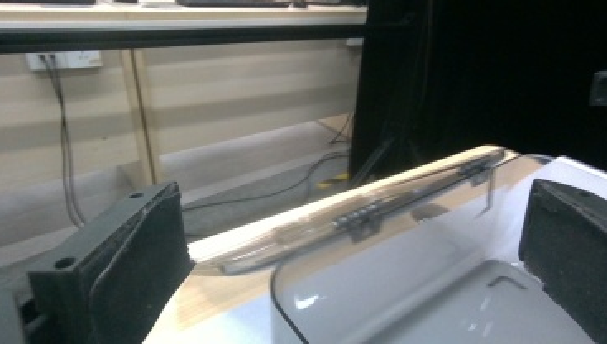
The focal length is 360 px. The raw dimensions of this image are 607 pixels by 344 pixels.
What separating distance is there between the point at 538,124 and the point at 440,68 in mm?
383

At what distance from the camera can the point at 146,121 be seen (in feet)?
4.093

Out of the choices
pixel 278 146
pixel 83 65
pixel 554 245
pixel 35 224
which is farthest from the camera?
pixel 278 146

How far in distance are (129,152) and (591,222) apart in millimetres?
1359

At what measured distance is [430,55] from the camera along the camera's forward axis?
1.270m

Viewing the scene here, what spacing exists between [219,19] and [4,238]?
3.433ft

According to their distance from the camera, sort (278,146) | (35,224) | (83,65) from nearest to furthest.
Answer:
(83,65) → (35,224) → (278,146)

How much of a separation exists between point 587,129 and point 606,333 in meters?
1.235

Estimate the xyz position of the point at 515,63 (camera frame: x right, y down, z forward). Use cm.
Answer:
(69.1, -35.4, 114.0)

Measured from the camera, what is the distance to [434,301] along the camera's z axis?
9.84 inches

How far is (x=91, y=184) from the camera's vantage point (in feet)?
4.966

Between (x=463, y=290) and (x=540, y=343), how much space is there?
5.5cm

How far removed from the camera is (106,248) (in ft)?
0.213

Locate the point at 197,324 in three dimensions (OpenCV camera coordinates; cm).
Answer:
(-6.6, 9.6, 22.8)

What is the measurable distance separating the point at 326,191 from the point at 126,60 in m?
0.940

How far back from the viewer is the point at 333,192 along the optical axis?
1626mm

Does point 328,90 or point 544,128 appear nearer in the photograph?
point 544,128

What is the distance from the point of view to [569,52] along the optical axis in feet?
3.296

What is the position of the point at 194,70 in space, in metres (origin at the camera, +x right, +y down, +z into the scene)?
(-0.380, -0.355, 1.266)

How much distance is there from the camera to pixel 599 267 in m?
0.069

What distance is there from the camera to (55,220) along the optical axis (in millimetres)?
1352

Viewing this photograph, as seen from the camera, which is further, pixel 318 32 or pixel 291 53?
pixel 291 53
